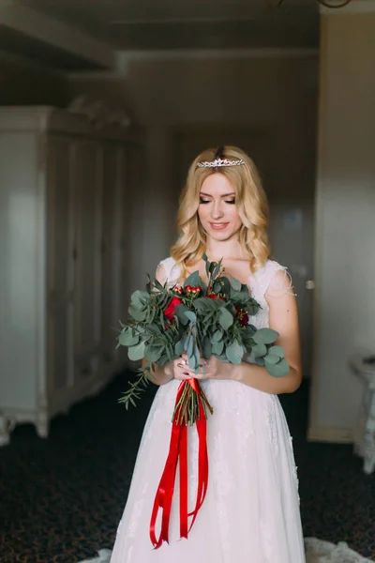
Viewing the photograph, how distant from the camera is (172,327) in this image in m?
2.28

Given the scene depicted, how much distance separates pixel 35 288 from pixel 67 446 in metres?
1.06

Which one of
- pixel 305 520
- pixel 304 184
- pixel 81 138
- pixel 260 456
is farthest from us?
pixel 304 184

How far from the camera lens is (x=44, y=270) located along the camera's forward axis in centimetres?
521

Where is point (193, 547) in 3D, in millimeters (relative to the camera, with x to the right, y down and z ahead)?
(19, 838, 2475)

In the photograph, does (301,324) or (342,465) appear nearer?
(342,465)

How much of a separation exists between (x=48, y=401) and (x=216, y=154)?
126 inches

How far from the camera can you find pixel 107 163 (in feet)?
21.1

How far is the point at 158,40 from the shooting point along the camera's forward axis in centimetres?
650

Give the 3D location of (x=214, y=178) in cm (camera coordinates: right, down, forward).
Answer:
(9, -33, 253)

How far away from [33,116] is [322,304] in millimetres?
2222

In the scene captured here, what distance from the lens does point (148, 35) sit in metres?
6.25

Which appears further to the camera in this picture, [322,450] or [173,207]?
[173,207]

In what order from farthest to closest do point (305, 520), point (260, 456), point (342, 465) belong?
point (342, 465)
point (305, 520)
point (260, 456)

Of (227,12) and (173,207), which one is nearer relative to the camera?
(227,12)

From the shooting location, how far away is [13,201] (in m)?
5.18

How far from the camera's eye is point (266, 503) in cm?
249

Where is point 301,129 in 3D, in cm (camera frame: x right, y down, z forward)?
(102, -136, 702)

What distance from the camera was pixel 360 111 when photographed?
4.95 m

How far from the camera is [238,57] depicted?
23.0ft

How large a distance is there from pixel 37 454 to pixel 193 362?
2962 millimetres

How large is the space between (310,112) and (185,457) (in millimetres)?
5062

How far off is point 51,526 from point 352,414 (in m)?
2.26
